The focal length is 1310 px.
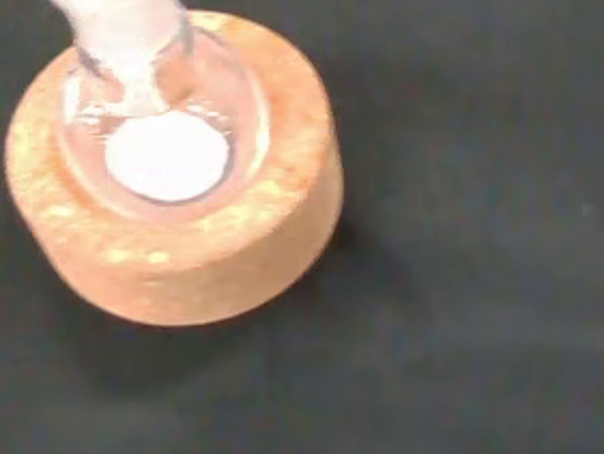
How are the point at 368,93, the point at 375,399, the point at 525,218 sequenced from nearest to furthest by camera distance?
the point at 375,399 → the point at 525,218 → the point at 368,93

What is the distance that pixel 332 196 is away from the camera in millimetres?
335

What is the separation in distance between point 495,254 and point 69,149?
109 mm

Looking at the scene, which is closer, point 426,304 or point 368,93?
point 426,304

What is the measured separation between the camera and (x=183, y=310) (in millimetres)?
327

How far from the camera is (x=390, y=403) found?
316 millimetres

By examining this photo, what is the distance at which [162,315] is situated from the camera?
330 mm

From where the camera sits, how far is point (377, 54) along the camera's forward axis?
0.374m

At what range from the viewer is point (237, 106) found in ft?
1.048

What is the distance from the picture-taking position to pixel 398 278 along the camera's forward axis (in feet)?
1.096

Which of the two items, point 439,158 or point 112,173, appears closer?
point 112,173

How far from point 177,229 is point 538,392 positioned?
95mm

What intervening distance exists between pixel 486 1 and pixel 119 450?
0.543 feet

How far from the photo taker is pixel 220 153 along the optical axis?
319 millimetres

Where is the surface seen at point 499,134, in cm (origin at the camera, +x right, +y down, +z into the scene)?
(5.4, -2.5, 35.4)

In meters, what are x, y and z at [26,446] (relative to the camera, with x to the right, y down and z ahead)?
(-0.064, 0.052, 0.321)

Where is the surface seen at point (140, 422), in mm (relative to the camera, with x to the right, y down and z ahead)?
(-38, 47, 321)

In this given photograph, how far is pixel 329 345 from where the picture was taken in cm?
32.6

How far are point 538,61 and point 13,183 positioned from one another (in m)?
0.146

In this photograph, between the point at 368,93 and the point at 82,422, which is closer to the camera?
the point at 82,422

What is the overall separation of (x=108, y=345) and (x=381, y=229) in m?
0.074

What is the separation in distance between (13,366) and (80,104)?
67 mm

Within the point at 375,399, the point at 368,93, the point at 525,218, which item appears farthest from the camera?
the point at 368,93
